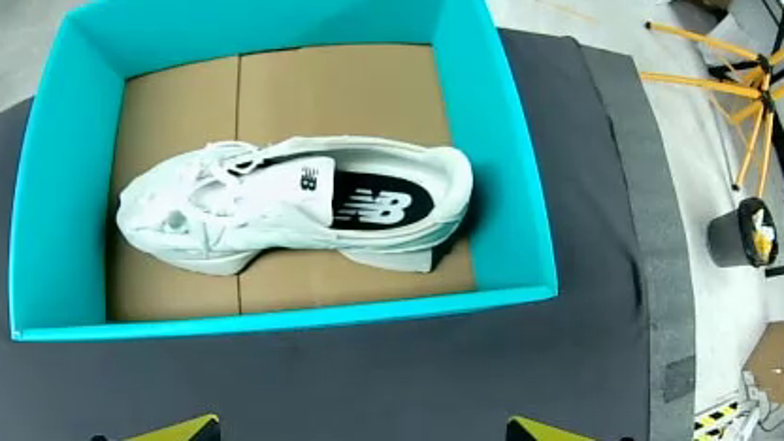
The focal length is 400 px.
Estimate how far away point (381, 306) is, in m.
0.210
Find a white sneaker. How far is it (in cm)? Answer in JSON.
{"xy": [293, 210], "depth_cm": 25.2}
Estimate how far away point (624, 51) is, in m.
1.293
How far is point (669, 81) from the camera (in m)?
1.172
